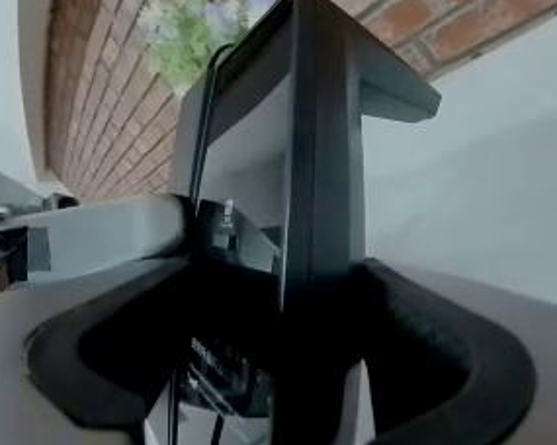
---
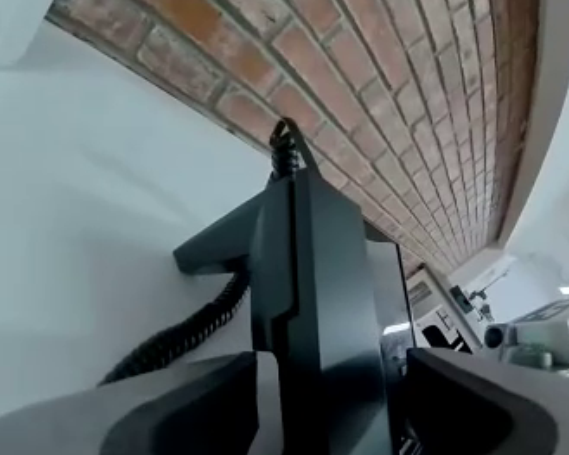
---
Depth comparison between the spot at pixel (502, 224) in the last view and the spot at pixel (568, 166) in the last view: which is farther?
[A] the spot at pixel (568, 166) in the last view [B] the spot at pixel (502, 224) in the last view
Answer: B
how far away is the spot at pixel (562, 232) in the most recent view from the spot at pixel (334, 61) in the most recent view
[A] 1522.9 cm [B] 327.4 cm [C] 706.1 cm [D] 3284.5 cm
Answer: B
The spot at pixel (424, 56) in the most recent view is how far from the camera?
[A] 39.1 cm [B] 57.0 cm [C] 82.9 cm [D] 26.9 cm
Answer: A
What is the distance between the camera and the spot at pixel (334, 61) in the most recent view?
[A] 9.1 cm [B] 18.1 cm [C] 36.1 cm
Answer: C
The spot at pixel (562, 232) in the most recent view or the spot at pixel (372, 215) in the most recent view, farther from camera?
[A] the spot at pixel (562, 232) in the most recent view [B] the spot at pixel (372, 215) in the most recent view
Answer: A
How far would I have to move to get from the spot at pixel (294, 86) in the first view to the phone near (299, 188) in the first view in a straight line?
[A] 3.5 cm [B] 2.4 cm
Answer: A
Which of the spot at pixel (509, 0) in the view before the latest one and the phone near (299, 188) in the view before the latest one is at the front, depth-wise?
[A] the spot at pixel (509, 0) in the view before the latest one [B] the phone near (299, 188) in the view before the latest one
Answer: B
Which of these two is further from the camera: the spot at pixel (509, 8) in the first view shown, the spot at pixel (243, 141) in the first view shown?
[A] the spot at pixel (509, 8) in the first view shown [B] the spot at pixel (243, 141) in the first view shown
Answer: A
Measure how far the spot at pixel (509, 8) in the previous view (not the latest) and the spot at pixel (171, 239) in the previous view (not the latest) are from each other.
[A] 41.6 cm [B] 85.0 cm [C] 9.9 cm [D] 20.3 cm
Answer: A
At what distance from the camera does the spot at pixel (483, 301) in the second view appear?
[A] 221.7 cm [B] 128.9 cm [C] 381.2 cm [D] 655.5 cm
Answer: C
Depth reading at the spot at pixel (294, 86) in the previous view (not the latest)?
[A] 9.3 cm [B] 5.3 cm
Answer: A
